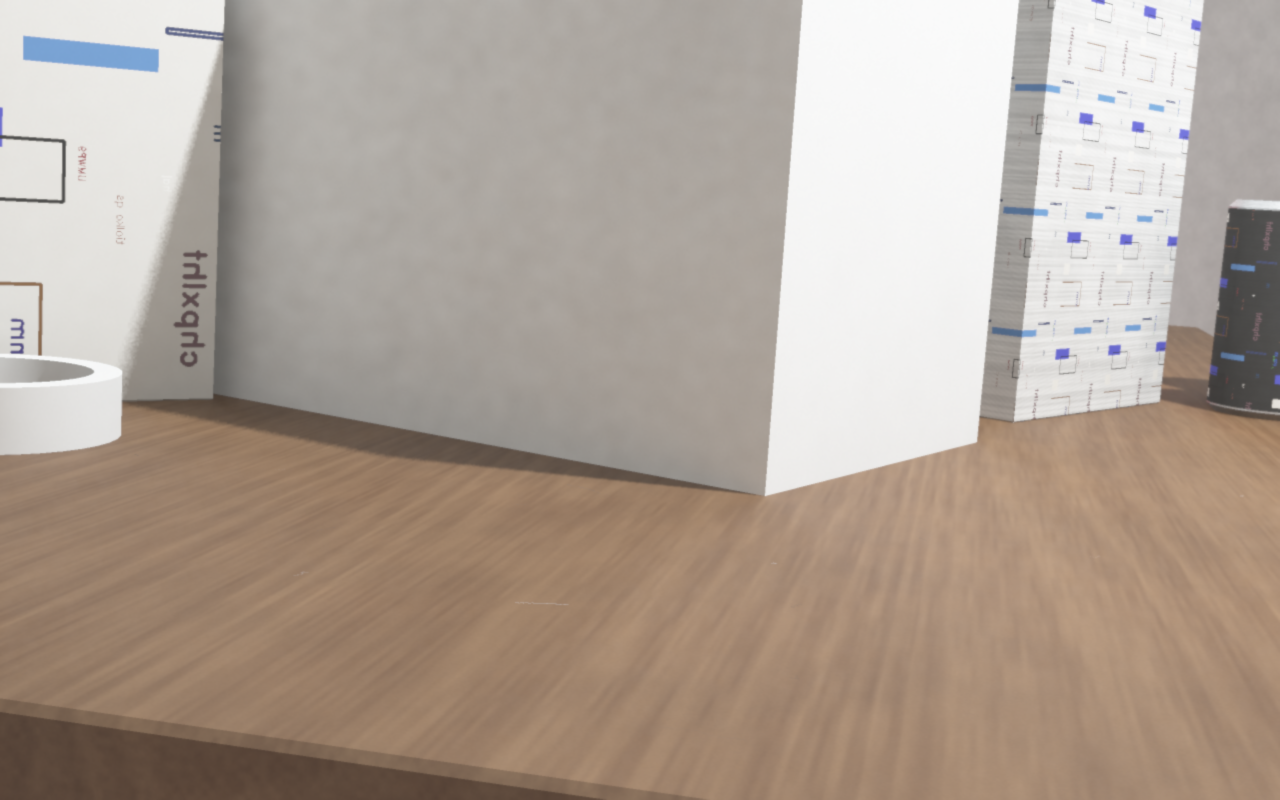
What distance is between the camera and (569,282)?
0.622 meters

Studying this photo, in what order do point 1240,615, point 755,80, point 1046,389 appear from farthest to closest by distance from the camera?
point 1046,389
point 755,80
point 1240,615

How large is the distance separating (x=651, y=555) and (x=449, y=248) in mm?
224

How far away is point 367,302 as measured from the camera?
68.2cm

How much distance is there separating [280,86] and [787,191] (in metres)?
0.258

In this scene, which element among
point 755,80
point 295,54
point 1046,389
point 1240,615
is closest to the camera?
point 1240,615

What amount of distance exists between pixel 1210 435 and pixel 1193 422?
0.160ft

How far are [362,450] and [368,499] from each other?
0.303 ft

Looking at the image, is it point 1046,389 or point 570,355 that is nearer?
point 570,355

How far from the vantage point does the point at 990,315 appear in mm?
824

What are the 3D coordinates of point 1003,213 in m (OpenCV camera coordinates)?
(0.186, -0.095, 0.816)

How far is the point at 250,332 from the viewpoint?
724 mm

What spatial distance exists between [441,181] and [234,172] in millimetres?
123

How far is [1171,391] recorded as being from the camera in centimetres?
101.6

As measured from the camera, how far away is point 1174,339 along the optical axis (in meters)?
1.451

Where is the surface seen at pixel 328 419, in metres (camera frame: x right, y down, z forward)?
(-0.134, 0.008, 0.688)

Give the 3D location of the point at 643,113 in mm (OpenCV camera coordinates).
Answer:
(1, -107, 597)

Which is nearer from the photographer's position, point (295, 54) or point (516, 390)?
point (516, 390)

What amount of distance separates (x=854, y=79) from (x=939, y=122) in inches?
3.21

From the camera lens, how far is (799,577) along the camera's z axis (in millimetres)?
460

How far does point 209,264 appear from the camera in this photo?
0.711 m

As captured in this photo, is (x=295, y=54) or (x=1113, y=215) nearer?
(x=295, y=54)

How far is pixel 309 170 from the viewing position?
69.6 cm
